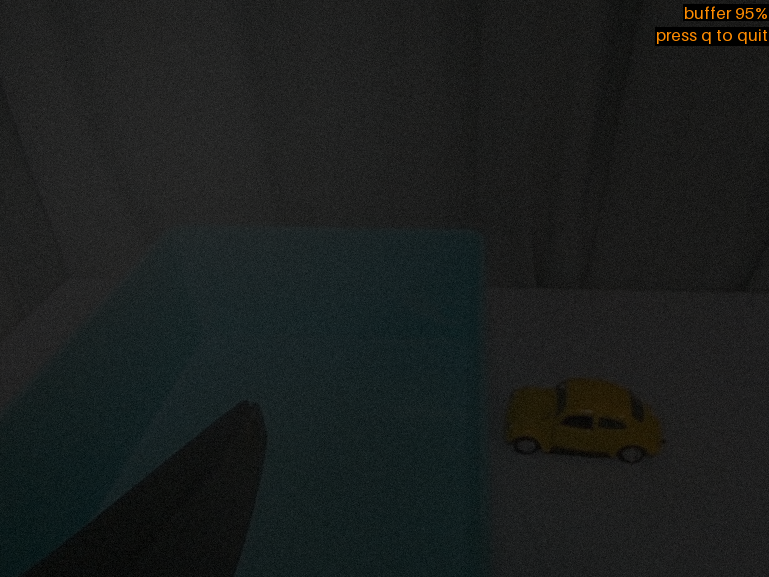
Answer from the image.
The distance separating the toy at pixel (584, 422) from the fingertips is 12.2 inches.
